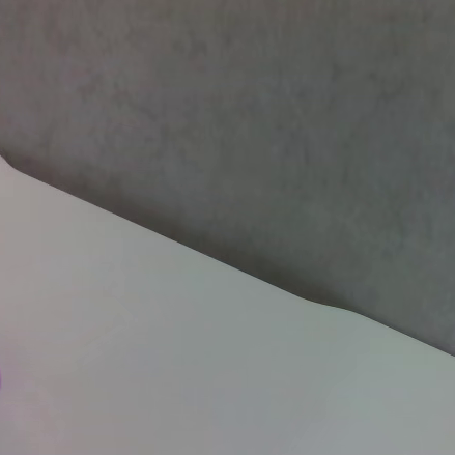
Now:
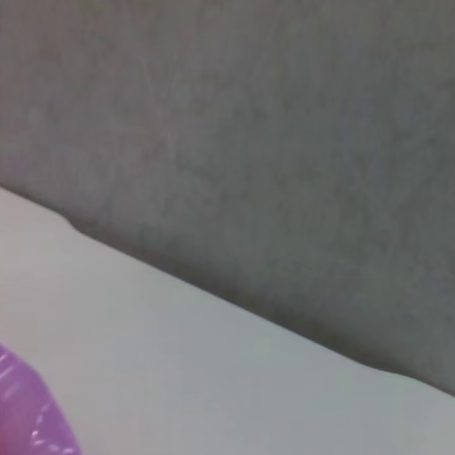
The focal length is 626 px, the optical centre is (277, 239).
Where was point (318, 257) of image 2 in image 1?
[260, 193]
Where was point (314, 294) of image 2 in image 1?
[256, 231]
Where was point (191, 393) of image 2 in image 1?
[124, 321]
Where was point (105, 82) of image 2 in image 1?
[39, 9]
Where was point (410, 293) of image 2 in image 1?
[350, 228]
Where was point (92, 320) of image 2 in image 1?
[24, 252]
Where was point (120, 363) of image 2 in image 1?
[51, 292]
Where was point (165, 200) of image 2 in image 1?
[104, 135]
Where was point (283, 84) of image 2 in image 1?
[224, 13]
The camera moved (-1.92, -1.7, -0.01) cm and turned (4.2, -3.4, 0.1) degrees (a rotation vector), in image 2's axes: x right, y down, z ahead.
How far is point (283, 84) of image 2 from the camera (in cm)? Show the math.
Match in image 1: (224, 13)
Lens distortion: small
Corrected for the turn = (224, 13) rotated by (-4.2, 3.4, -0.1) degrees = (262, 64)
Disparity in x = 262 - 283 = -21 px
Pixels from centre = 262 - 277 = -15 px
Depth = (focal length · move right - pixels from centre · move ahead) / disparity = (626 · (-1.92) - (-15) · (-0.01)) / (-21) = (-1201.92 - 0.15) / (-21) = -1202.07 / (-21) = 57.2 cm
